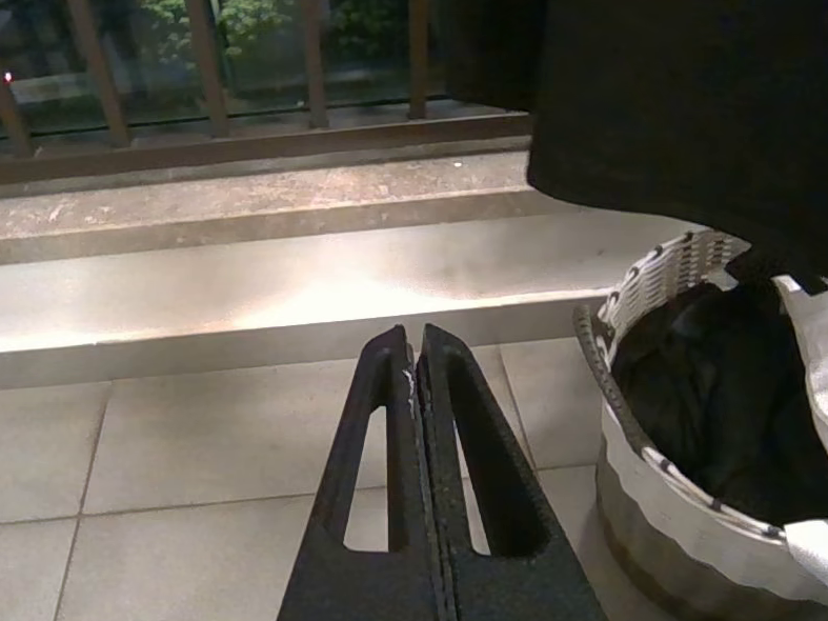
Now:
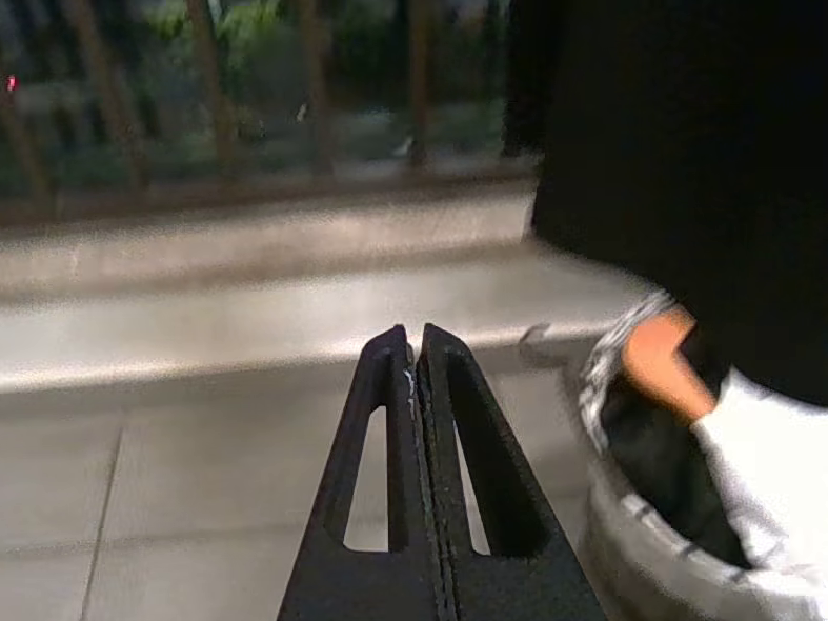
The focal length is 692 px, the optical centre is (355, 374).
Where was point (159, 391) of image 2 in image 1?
[145, 358]
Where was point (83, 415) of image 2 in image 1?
[66, 383]
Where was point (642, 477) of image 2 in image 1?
[659, 431]
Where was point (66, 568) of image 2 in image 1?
[46, 542]
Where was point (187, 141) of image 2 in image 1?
[173, 90]
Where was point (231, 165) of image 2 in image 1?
[220, 116]
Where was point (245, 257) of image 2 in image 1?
[234, 212]
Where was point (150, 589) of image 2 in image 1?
[134, 562]
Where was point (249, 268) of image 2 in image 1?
[239, 224]
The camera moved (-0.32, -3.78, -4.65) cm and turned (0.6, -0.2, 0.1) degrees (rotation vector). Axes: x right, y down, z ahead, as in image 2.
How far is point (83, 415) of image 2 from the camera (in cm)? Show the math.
Same point in image 1: (66, 383)
Lens distortion: small
With the camera's turn undone = (66, 383) rotated by (-0.6, 0.2, -0.1) degrees = (69, 391)
Disparity in y = 391 - 415 = -24 px
Pixels from centre = 391 - 374 = 17 px
Depth = (focal length * move down - pixels from centre * move ahead) / disparity = (692 * (-3.78) - 17 * (-4.65)) / (-24) = (-2615.76 - (-79.05)) / (-24) = -2536.71 / (-24) = 105.7 cm
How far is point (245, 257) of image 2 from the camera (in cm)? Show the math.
Same point in image 1: (234, 212)
Lens distortion: small
With the camera's turn undone = (234, 212) rotated by (-0.6, 0.2, -0.1) degrees = (236, 220)
Disparity in y = 220 - 257 = -37 px
Pixels from centre = 220 - 374 = -154 px
Depth = (focal length * move down - pixels from centre * move ahead) / disparity = (692 * (-3.78) - (-154) * (-4.65)) / (-37) = (-2615.76 - 716.1) / (-37) = -3331.86 / (-37) = 90.1 cm
